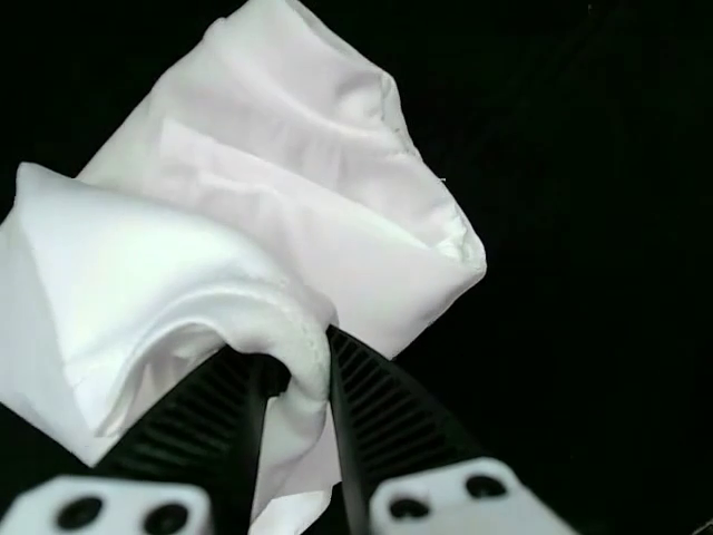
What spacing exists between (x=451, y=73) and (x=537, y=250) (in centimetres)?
6.7

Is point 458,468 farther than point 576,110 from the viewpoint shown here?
No

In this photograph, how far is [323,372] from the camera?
0.129 m

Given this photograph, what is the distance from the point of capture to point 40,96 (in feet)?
0.587

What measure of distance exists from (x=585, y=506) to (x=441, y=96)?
0.159 meters

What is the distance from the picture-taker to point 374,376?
115 millimetres

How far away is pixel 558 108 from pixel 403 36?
0.057 meters

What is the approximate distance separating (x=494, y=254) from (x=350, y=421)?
0.098 meters

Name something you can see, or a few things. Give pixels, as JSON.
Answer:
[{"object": "white shirt", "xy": [277, 190]}]

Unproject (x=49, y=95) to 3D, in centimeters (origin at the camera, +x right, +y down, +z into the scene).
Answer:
(-10.4, -5.8, 17.9)

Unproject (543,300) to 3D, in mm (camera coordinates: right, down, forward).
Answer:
(70, 14, 180)

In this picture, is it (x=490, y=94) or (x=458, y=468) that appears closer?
(x=458, y=468)

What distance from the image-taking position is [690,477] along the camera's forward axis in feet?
0.612

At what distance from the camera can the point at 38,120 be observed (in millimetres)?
180

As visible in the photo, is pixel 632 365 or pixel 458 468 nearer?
pixel 458 468

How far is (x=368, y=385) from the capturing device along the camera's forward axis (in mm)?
112

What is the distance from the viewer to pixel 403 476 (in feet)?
0.282

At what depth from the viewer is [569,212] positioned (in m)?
0.175
